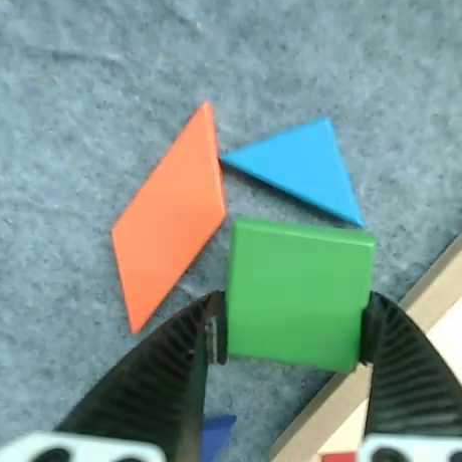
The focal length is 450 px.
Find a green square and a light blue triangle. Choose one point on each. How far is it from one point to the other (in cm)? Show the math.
Green square: pixel (299, 285), depth ≈ 11.7 cm
Light blue triangle: pixel (299, 161), depth ≈ 13.1 cm
Offset across the image ≈ 3.4 cm
Depth offset = 13.1 - 11.7 = 1.4 cm
Distance = √(offset across the image² + depth offset²) = √(3.4² + 1.4²) = 3.7 cm
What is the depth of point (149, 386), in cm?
8.8
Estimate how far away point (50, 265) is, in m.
0.150
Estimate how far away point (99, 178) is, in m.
0.144
